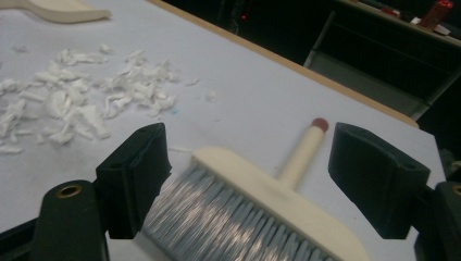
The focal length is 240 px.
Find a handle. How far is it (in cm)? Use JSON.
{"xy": [295, 168], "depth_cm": 25.3}
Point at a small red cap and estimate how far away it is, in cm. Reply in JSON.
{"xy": [319, 122], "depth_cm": 30.7}
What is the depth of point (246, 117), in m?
0.301
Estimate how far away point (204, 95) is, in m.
0.316
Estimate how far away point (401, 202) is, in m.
0.068
